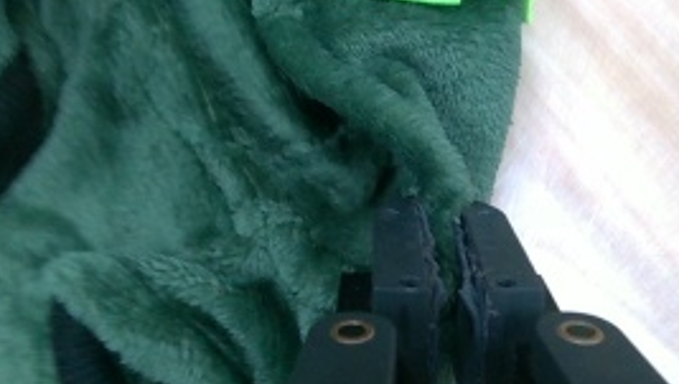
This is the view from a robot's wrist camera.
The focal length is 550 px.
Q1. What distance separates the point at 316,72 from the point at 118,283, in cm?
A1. about 5.6cm

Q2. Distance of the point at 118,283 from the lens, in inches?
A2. about 4.1in

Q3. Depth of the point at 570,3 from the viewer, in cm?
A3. about 14.8cm

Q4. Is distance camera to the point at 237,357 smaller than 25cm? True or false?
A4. true

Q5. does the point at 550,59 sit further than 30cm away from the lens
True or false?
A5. false

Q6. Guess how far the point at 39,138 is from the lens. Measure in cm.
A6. about 14.1cm

